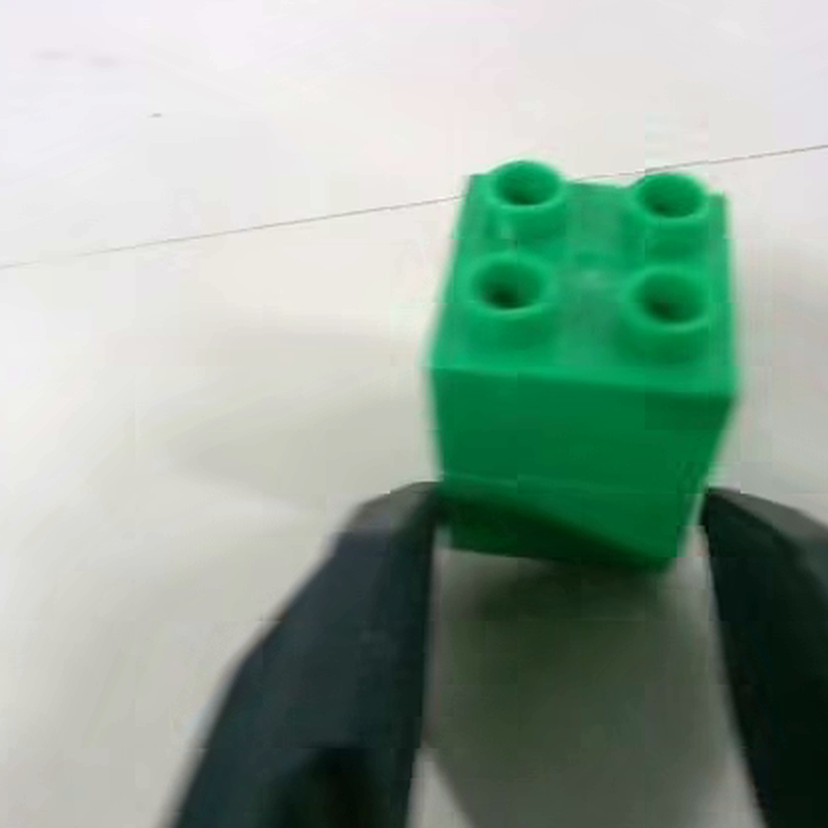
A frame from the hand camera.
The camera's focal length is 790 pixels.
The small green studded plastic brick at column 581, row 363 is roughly 3 cm across.
